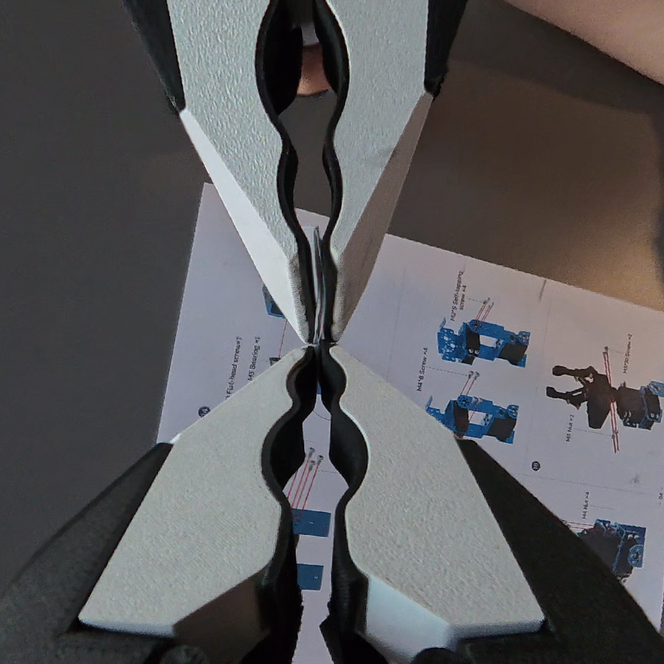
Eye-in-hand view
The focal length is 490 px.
The front-to-back separation from the surface at [468, 534] back to the surface at [128, 418] is 13cm.
The front-to-back separation from the surface at [156, 643] back to the surface at [618, 89] is 24cm.
The front-to-back separation from the surface at [617, 587] back to the surface at [585, 286] is 21cm.
In the real scene, the surface at [618, 89] and the surface at [128, 418] are separated by 31cm, point to point.
As the crow flies, the surface at [585, 286] to the surface at [617, 587] is 24cm.
The surface at [256, 583] appears at a camera distance of 6cm.
